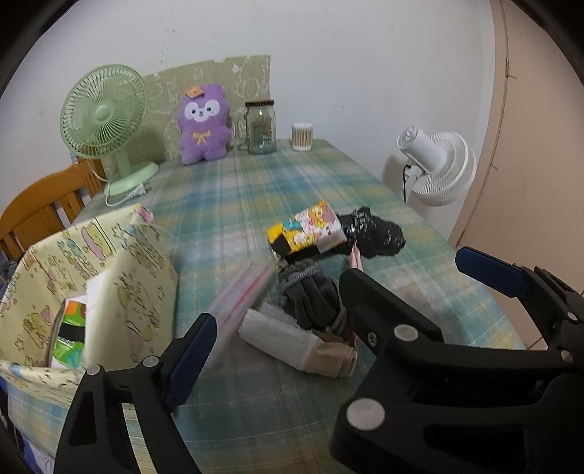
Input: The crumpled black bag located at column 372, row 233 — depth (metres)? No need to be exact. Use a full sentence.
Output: The crumpled black bag located at column 372, row 233 sits 0.24 metres from the camera.
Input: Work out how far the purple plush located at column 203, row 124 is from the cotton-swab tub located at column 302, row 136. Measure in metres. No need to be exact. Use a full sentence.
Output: Taking depth into account, the purple plush located at column 203, row 124 and the cotton-swab tub located at column 302, row 136 are 0.25 metres apart.
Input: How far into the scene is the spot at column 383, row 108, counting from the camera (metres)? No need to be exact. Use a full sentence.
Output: Looking through the camera, the spot at column 383, row 108 is about 0.60 metres away.
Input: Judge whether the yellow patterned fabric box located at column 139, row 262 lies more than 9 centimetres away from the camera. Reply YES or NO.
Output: YES
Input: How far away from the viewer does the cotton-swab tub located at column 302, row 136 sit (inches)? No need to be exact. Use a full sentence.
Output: The z-distance from the camera to the cotton-swab tub located at column 302, row 136 is 20 inches.
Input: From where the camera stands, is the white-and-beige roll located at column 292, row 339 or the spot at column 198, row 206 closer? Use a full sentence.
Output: In the depth comparison of the white-and-beige roll located at column 292, row 339 and the spot at column 198, row 206, the closer one is the white-and-beige roll located at column 292, row 339.
